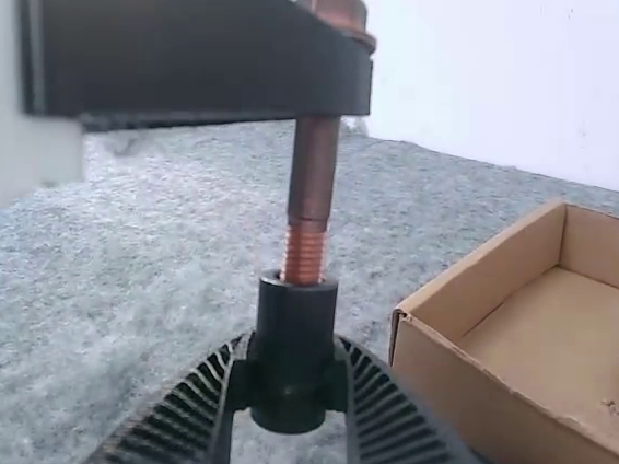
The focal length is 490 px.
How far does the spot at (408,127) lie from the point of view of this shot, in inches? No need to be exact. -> 20 inches.
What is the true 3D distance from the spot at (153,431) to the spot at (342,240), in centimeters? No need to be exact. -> 25 centimeters.
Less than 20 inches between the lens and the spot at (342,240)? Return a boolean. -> True
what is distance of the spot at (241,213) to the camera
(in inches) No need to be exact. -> 14 inches.
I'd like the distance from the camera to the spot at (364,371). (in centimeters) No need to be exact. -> 11 centimeters.
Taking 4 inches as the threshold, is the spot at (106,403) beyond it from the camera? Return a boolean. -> True
